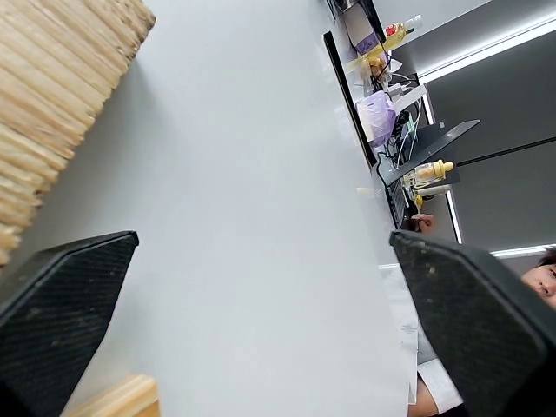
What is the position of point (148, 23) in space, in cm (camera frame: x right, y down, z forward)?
(-5.0, -8.2, 10.7)

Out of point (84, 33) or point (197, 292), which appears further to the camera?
point (197, 292)

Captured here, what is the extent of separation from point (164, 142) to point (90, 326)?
0.09 metres

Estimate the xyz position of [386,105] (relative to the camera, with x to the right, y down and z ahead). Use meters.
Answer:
(0.248, -0.258, 0.578)

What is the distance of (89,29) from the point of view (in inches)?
3.46

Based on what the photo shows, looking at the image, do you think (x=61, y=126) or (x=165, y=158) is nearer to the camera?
(x=61, y=126)

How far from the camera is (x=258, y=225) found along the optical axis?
0.18 meters

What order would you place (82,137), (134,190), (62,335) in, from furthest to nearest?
1. (134,190)
2. (82,137)
3. (62,335)

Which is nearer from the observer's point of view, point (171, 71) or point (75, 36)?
point (75, 36)

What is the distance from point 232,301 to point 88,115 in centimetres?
10.3

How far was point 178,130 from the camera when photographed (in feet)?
0.45

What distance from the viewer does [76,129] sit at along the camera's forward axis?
8.1 cm

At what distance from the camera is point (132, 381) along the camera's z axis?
89 millimetres

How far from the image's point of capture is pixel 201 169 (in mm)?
145

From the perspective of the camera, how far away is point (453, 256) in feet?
0.21

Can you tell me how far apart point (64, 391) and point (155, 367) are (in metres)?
0.04

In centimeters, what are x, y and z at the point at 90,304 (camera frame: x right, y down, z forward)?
(-5.0, 2.2, 7.2)

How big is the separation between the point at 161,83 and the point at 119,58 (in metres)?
0.04

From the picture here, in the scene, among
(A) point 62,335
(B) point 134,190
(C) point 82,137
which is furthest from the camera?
(B) point 134,190

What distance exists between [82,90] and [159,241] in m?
0.06

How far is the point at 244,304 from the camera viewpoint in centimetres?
14.9

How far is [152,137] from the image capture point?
0.12 m

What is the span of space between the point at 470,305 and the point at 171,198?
0.384 ft
